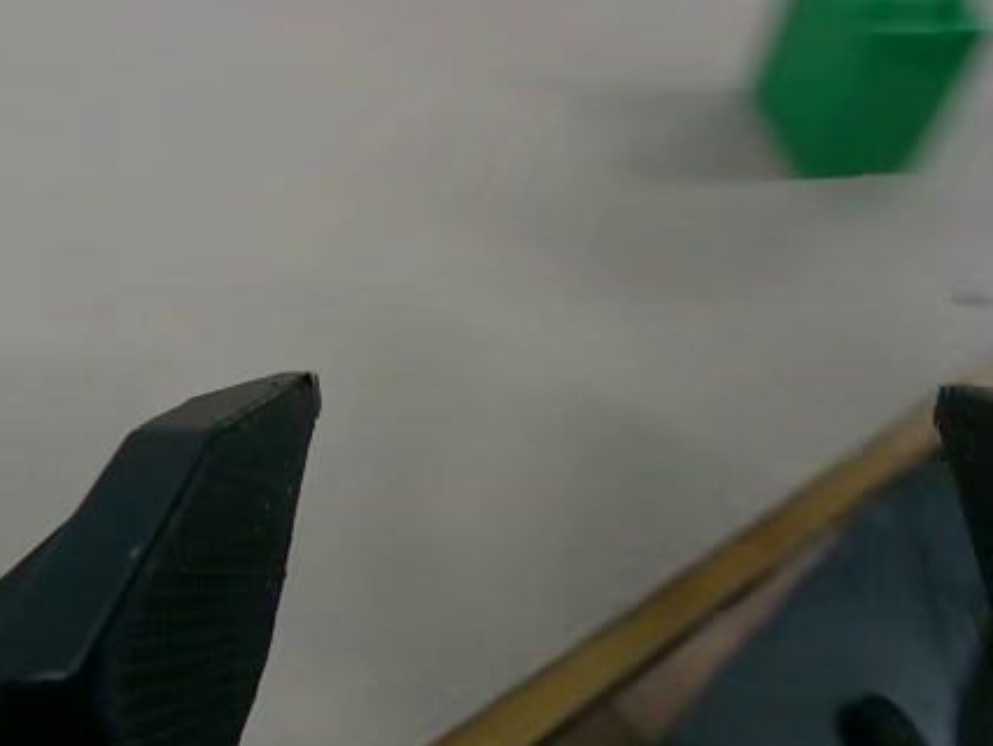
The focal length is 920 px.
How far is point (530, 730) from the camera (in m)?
0.125
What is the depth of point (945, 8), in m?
0.182
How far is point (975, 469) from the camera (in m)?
0.095
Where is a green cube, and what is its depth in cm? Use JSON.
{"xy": [877, 40], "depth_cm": 17.6}
